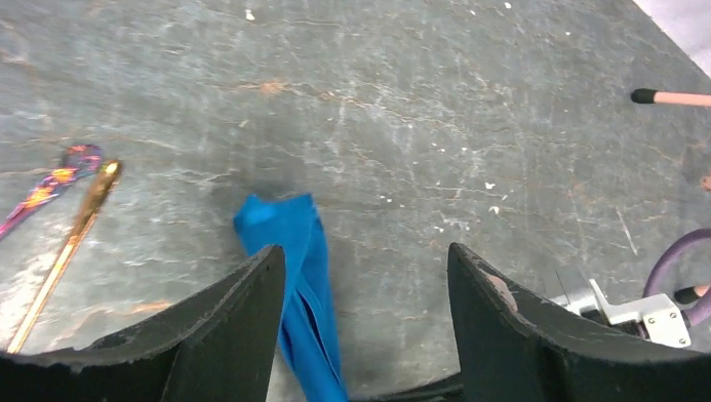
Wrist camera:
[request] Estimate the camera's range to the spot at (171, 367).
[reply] About 6.6 centimeters from the camera.
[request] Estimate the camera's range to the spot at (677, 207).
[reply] About 59.2 centimeters from the camera.
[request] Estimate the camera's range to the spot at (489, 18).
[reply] About 45.8 centimeters from the camera.
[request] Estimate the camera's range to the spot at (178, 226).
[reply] About 30.6 centimeters from the camera.
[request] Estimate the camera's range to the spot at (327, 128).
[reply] About 36.3 centimeters from the camera.
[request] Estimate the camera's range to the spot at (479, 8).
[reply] About 45.3 centimeters from the camera.
